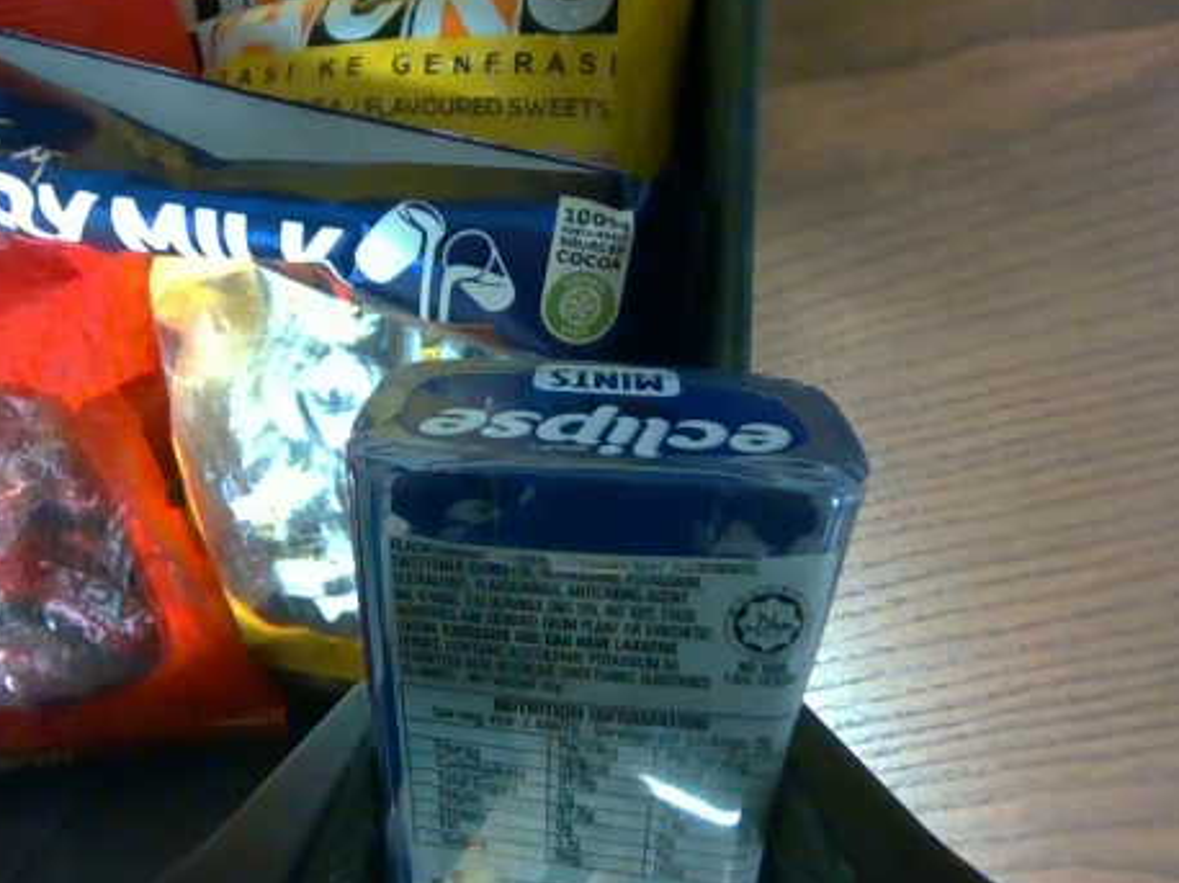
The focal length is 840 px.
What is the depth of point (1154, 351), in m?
0.17
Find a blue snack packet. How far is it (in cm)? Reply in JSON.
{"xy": [608, 508], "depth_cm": 6.5}
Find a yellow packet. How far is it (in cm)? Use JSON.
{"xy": [534, 65], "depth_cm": 12.3}
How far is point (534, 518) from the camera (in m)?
0.07
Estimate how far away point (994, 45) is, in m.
0.16
